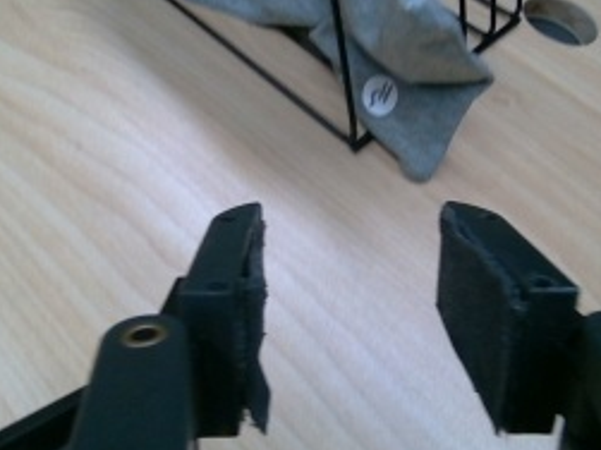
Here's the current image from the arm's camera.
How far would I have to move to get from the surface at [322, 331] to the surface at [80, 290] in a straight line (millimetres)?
90 millimeters
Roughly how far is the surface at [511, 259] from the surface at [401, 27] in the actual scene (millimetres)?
156 millimeters
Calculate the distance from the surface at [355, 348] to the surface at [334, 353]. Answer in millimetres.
8 millimeters
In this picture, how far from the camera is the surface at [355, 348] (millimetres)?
194 millimeters
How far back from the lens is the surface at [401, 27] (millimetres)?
208 millimeters
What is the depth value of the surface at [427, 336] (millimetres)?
200 millimeters
